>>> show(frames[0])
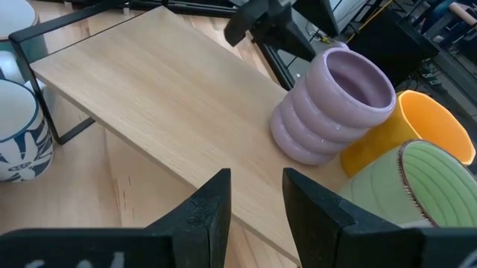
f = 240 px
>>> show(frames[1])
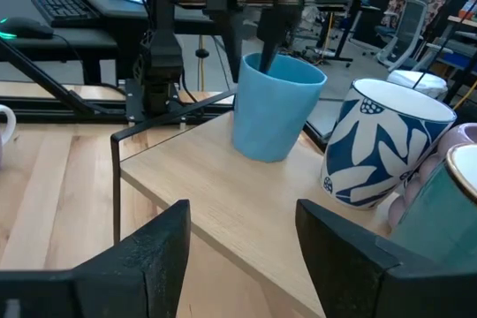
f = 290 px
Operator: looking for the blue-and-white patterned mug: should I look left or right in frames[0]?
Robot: left
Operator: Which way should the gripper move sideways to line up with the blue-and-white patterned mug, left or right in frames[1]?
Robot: right
